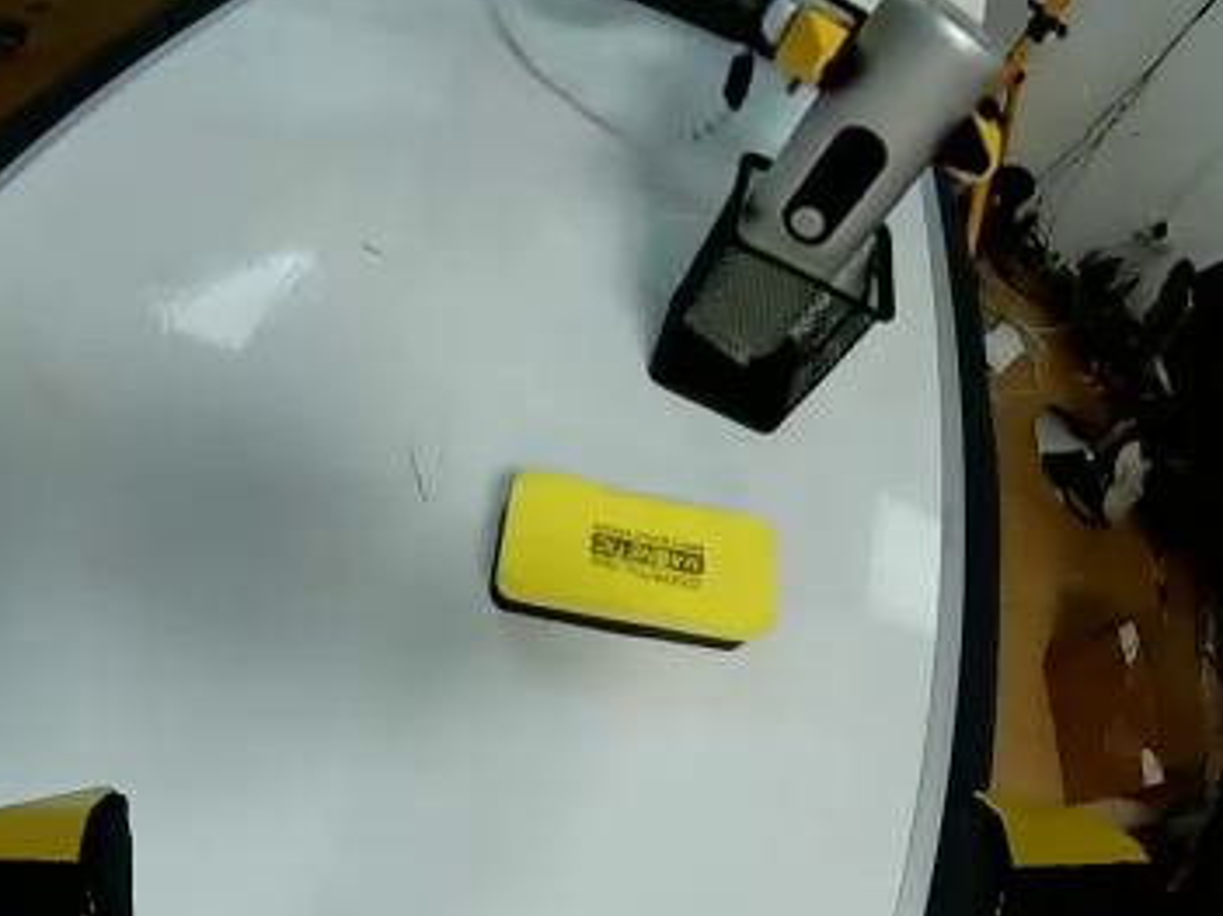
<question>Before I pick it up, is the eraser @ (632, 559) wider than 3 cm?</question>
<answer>yes</answer>
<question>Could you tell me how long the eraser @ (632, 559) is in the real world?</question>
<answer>4.3 in</answer>
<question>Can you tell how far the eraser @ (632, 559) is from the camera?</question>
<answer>10.8 in</answer>
